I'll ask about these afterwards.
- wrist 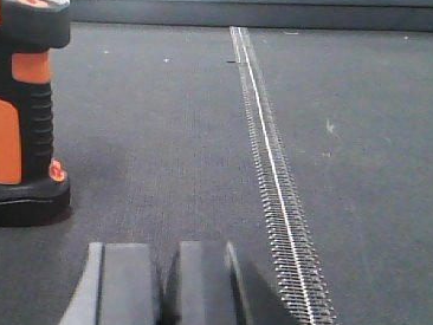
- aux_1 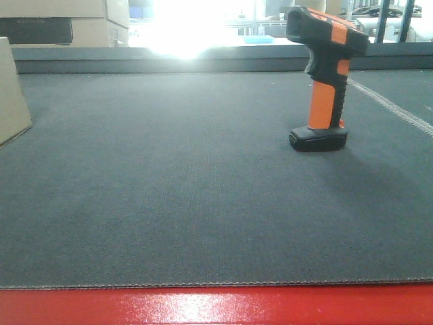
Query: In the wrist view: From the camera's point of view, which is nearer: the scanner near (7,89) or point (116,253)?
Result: point (116,253)
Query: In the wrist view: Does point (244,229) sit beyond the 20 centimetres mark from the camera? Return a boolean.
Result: true
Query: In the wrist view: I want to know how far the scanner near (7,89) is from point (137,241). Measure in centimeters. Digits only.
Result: 13.4
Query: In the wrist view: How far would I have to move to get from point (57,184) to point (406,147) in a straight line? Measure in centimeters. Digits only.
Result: 33.1
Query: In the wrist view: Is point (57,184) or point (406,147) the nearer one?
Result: point (57,184)
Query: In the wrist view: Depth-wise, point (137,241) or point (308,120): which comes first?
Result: point (137,241)
